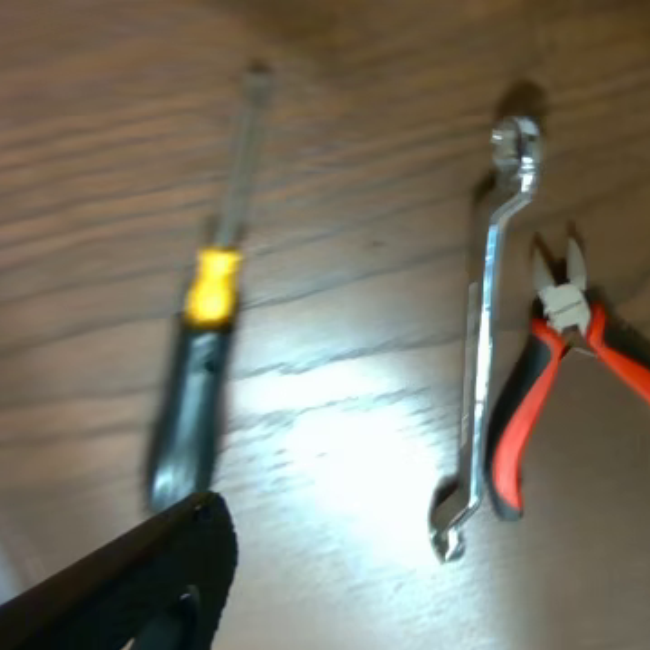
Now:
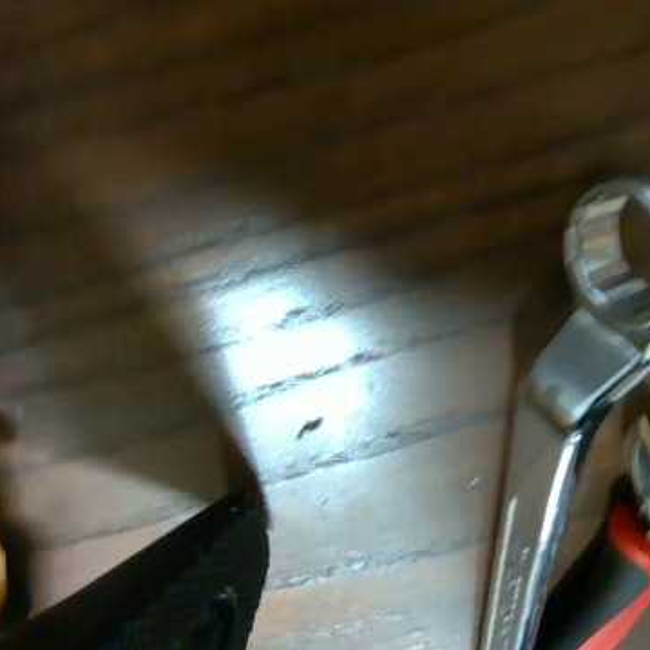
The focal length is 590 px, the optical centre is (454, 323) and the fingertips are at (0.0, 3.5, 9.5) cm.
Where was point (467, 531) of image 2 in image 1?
[452, 329]
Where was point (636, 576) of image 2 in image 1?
[545, 350]
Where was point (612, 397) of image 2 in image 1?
[510, 211]
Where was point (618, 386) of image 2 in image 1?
[513, 206]
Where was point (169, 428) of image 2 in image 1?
[310, 239]
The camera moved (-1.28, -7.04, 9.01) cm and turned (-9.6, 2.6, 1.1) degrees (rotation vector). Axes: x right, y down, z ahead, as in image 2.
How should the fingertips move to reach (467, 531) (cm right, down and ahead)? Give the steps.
Match in image 1: (452, 329)
Lens distortion: small
With the camera's turn undone = (452, 329) rotated by (9.6, -2.6, -1.1) degrees = (424, 230)
Shift in y = 230 - 531 = -301 px
Pixels from centre = 230 - 323 = -93 px
Depth = (focal length · move down - pixels from centre · move ahead) / shift = (590 · (-7.04) - (-93) · 9.01) / (-301) = (-4153.6 - (-837.93)) / (-301) = -3315.67 / (-301) = 11.0 cm
Right of the camera = (x - centre x) · depth / focal length = (467 - 454) · 11.0 / 590 = 0.2 cm
Down from the camera = (y - centre y) · depth / focal length = (531 - 323) · 11.0 / 590 = 3.9 cm
From the fingertips = (right, down, depth) - fingertips = (0.2, 3.9, 11.0) - (0.0, 3.5, 9.5) = (0.2, 0.4, 1.5) cm
Between the fingers? maybe
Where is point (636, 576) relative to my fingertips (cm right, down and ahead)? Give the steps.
Match in image 1: (545, 350)
Lens distortion: small
With the camera's turn undone = (545, 350) rotated by (9.6, -2.6, -1.1) degrees = (518, 249)
Shift in y = 249 - 576 = -327 px
Pixels from centre = 249 - 323 = -74 px
Depth = (focal length · move down - pixels from centre · move ahead) / shift = (590 · (-7.04) - (-74) · 9.01) / (-327) = (-4153.6 - (-666.74)) / (-327) = -3486.86 / (-327) = 10.7 cm
Right of the camera = (x - centre x) · depth / focal length = (636 - 454) · 10.7 / 590 = 3.3 cm
Down from the camera = (y - centre y) · depth / focal length = (576 - 323) · 10.7 / 590 = 4.6 cm
From the fingertips = (right, down, depth) - fingertips = (3.3, 4.6, 10.7) - (0.0, 3.5, 9.5) = (3.3, 1.1, 1.2) cm
Between the fingers? maybe
